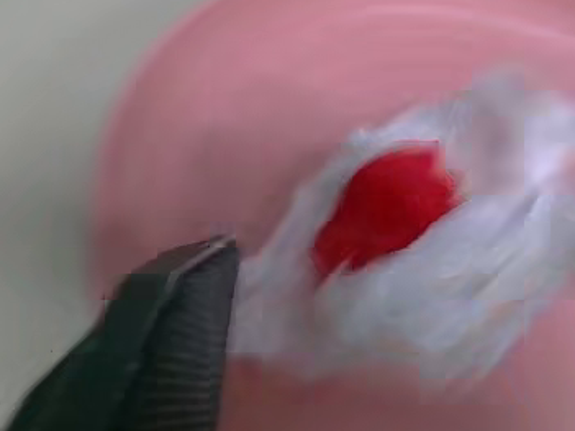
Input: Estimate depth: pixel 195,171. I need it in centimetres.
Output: 15.3 centimeters
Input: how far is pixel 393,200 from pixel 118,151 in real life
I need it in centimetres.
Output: 6.5 centimeters
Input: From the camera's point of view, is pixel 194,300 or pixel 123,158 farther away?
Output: Pixel 123,158
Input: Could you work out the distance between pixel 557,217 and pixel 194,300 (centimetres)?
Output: 6.4 centimeters
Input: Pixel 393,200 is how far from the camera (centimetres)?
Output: 11.4 centimeters
